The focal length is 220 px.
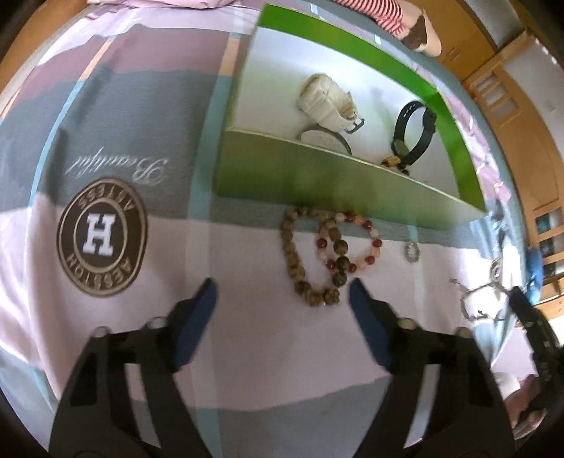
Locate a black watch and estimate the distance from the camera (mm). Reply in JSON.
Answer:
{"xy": [414, 132], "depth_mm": 263}

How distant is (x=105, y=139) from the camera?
12.1cm

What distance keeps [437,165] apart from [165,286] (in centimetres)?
33.2

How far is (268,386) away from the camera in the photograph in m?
0.12

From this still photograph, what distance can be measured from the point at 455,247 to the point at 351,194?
0.22m

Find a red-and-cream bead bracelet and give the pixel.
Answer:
(356, 243)

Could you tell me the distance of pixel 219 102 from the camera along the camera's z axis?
0.17m

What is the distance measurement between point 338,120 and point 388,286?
6.08 inches

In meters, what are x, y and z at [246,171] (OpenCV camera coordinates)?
(-0.019, -0.028, 0.113)

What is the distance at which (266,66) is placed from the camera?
0.637 feet

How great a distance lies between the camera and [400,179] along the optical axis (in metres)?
0.11

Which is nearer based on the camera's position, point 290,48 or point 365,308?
point 365,308

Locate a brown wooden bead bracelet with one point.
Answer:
(300,264)

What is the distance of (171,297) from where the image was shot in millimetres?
116

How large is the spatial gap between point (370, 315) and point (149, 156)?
0.17 meters

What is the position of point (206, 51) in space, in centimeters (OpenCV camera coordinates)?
(-8.7, -20.0, 18.0)

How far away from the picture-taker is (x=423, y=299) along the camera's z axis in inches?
7.23

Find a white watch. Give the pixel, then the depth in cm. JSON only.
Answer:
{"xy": [330, 102], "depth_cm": 16.1}

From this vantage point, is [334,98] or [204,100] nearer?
[204,100]

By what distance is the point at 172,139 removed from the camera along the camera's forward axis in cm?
14.2

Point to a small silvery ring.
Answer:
[411,252]

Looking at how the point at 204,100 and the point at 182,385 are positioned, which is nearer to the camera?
the point at 182,385
